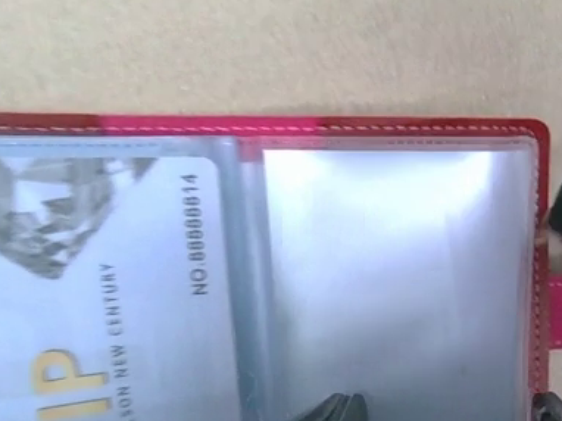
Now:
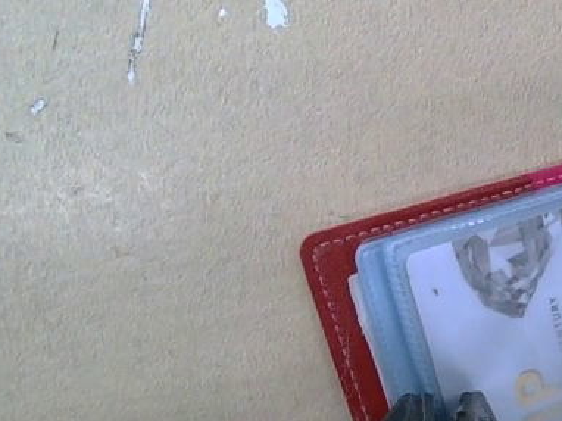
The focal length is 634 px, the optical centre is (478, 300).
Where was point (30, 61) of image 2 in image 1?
out of view
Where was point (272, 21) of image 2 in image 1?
out of view
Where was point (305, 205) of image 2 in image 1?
out of view
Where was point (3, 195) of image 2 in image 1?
out of view
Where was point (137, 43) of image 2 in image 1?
out of view
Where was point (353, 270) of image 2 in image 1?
out of view
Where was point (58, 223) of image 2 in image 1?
out of view
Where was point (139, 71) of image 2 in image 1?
out of view
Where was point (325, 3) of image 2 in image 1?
out of view
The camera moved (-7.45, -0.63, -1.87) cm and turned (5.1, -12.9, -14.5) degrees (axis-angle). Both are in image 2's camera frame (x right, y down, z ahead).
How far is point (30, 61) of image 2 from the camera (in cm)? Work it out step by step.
Match in image 1: out of view, so can't triangulate
Depth ≈ 12.9 cm
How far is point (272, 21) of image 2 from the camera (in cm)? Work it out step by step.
Match in image 1: out of view, so can't triangulate
Depth ≈ 13.8 cm
